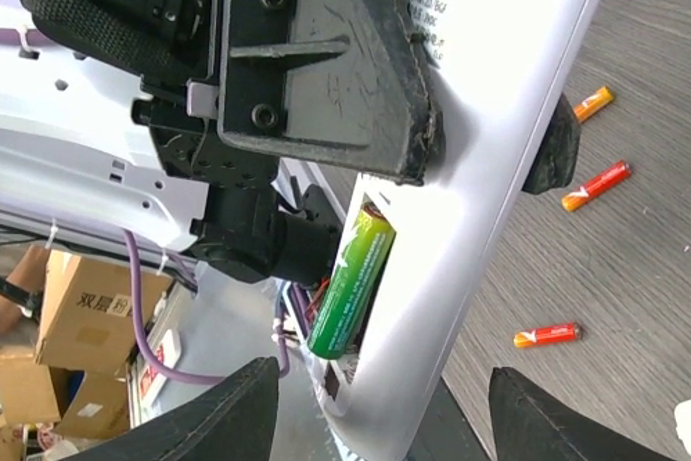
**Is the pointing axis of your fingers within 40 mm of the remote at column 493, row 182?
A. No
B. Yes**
A.

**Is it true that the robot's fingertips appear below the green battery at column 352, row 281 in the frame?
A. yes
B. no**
A.

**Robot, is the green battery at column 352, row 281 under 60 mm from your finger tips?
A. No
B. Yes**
B.

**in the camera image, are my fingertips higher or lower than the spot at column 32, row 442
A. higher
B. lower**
A.

